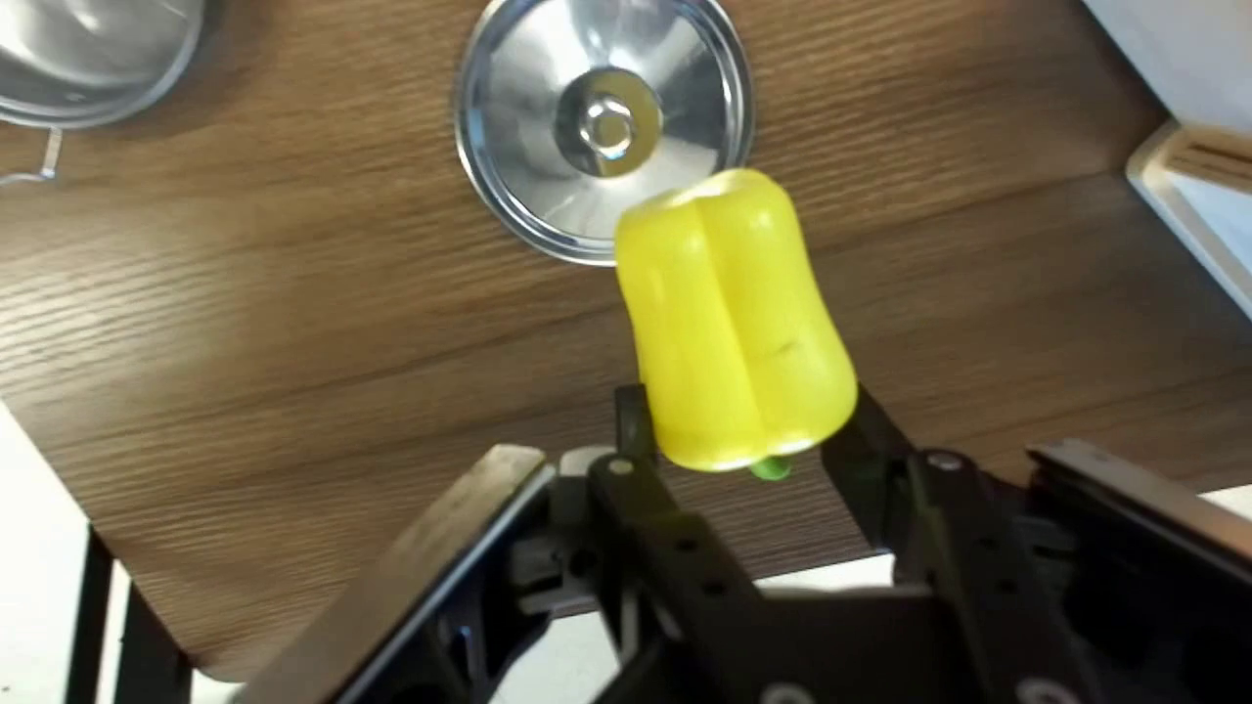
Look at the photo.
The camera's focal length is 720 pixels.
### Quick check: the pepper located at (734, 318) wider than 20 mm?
yes

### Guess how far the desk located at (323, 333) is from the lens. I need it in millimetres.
276 mm

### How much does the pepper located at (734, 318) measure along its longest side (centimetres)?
6.1 cm

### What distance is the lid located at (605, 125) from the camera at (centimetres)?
24.1 cm

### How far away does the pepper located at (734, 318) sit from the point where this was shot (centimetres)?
14.8 cm

